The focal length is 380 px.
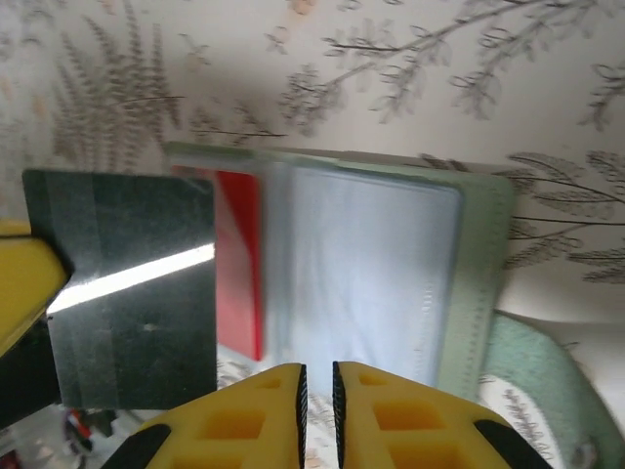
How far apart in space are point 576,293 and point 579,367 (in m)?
0.022

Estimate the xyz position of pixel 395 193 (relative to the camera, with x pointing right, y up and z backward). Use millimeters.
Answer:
(27, 13, -127)

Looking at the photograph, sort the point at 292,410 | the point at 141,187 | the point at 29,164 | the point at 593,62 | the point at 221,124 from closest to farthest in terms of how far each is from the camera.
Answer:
1. the point at 292,410
2. the point at 593,62
3. the point at 141,187
4. the point at 221,124
5. the point at 29,164

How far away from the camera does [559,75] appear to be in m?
0.095

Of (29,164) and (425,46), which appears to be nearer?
(425,46)

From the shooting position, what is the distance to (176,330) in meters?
0.127

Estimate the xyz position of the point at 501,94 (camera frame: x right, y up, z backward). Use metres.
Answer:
(0.051, 0.038, -0.103)

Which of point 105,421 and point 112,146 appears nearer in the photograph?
point 112,146

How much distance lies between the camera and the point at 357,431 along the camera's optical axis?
61 mm

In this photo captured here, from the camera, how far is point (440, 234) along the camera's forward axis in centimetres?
12.2

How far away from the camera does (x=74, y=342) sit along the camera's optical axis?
126 mm

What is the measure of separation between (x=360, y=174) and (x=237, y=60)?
72 millimetres

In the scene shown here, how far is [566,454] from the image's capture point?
116 millimetres

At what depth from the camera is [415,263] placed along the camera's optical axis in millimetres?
128

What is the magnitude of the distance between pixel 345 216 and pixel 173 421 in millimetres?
92

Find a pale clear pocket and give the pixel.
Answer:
(362, 274)

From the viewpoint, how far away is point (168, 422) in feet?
0.212

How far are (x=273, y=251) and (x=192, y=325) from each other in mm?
48

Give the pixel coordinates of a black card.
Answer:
(133, 293)
